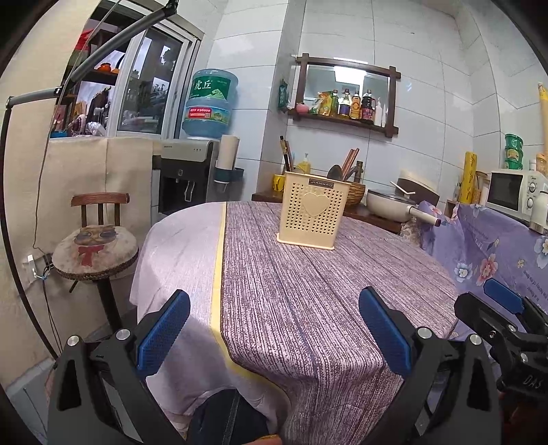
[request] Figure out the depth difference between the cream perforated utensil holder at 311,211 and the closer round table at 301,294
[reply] 15.3 centimeters
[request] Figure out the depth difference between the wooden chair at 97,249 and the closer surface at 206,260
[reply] 11.6 centimeters
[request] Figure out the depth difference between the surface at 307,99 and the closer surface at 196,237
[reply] 87.3 centimeters
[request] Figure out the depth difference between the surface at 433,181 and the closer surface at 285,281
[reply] 84.0 centimeters
